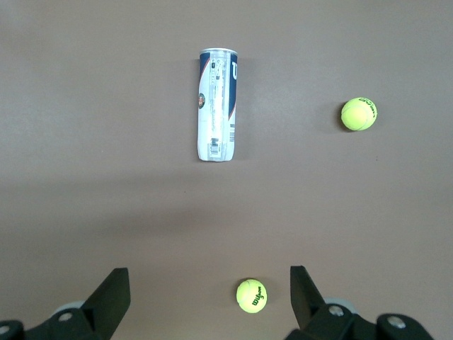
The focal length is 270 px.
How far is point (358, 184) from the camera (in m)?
0.616
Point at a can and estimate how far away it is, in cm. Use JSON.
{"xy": [217, 61], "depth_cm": 49.8}
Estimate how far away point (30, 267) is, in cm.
62.8
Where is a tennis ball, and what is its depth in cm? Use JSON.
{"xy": [250, 294], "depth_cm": 58.7}
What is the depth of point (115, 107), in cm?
58.2
